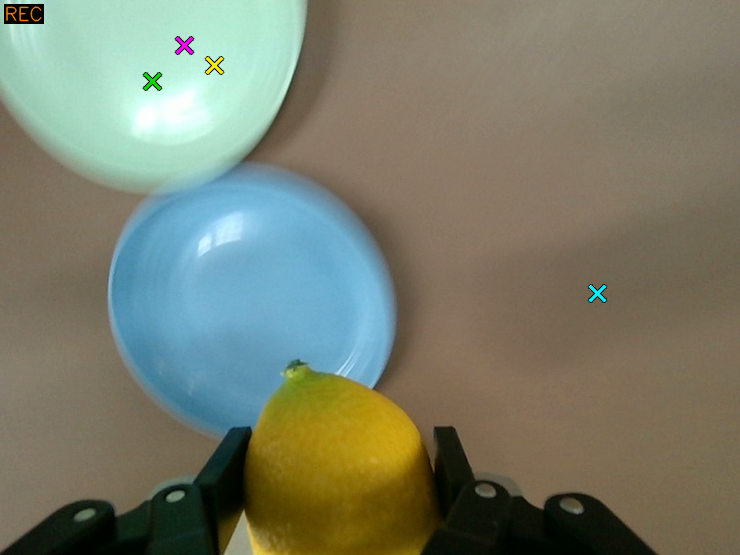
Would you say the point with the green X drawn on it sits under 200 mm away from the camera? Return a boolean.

false

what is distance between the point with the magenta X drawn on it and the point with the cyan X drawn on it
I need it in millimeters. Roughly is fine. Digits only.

309

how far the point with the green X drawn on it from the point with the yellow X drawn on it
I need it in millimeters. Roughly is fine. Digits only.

41

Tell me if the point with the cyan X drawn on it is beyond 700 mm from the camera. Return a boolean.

false

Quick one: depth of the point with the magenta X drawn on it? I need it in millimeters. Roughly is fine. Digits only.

265

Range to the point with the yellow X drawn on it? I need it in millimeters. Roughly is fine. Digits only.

268

